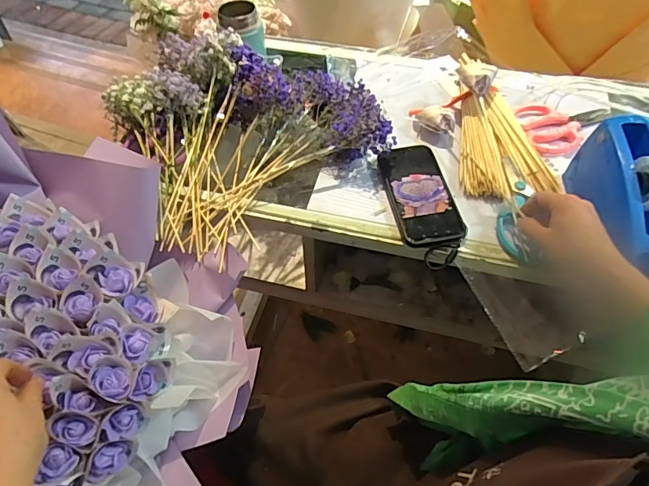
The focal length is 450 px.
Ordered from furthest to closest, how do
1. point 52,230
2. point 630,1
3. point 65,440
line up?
point 630,1
point 52,230
point 65,440

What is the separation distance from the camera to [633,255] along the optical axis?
1.541ft

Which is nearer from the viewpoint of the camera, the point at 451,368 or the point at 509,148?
the point at 509,148

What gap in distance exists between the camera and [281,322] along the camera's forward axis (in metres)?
1.31

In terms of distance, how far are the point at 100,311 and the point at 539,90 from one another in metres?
0.70

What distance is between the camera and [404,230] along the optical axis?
0.55 meters

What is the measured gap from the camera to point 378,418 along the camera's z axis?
0.55 metres

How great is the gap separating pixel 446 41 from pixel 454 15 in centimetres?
57.5

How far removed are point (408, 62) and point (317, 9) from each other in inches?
23.59

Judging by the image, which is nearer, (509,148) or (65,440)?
(65,440)

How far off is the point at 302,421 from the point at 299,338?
73.5cm

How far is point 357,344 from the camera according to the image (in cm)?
127.2

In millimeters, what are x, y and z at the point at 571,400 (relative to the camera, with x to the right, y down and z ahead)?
(133, 85, 244)

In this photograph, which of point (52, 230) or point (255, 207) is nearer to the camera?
point (52, 230)

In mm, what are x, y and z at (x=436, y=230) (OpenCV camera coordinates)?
(134, -16, 545)

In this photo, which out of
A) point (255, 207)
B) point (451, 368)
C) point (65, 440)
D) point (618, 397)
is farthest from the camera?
point (451, 368)

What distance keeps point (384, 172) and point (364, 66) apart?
0.24m

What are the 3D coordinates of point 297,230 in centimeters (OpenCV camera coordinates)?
(-3.4, -1.6, 57.6)

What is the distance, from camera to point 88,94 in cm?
215.4

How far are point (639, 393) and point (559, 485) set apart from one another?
0.06 meters

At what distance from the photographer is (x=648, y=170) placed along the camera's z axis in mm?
489

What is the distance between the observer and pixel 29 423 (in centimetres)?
33.8

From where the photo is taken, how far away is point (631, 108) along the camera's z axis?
2.332 feet
